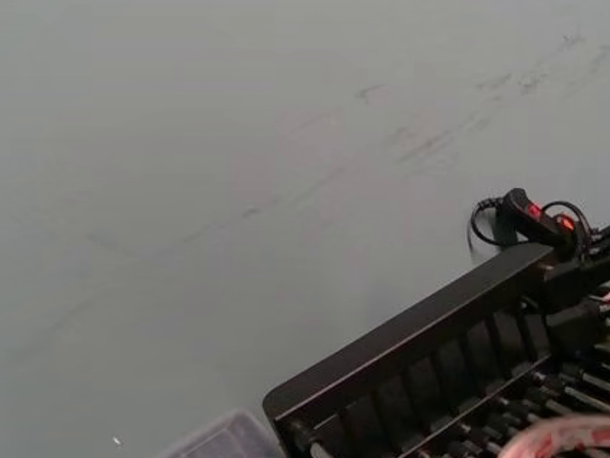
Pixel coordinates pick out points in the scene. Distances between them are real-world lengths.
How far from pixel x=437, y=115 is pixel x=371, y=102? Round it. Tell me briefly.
6cm
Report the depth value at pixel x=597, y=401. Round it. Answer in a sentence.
I'd say 38cm.
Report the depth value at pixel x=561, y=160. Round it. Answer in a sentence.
Pixel x=561, y=160 sits about 54cm away.
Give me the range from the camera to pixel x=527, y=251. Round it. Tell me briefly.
Looks like 43cm.
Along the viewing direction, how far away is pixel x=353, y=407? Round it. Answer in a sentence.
The camera is 39cm from pixel x=353, y=407.
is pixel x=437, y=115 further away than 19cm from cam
Yes.
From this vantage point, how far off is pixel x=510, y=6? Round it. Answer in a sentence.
It's 48cm away.
